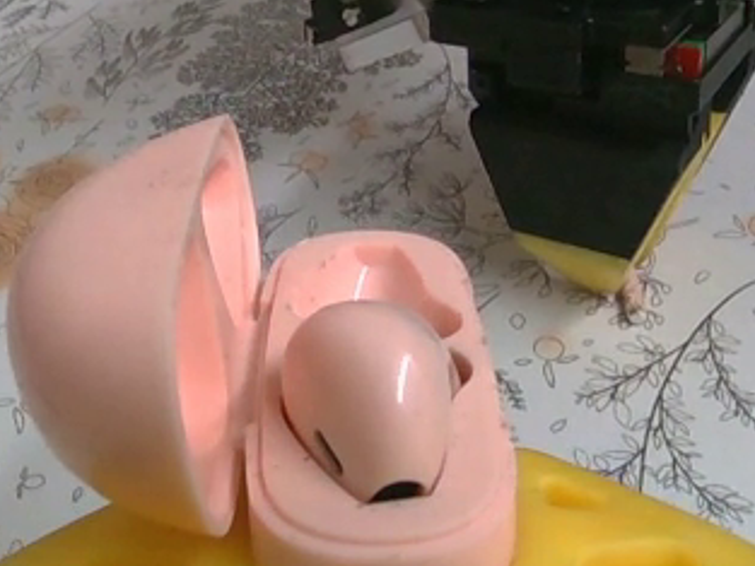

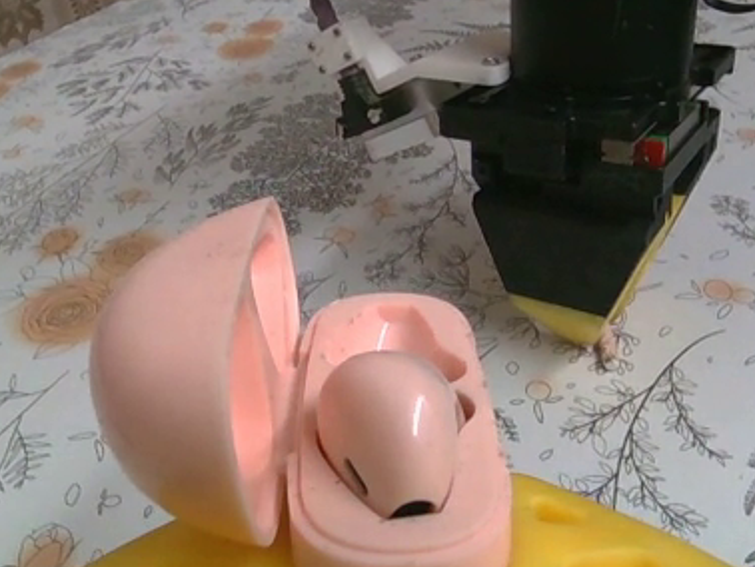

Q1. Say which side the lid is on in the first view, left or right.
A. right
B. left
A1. B

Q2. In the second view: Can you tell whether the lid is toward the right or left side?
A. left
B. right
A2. A

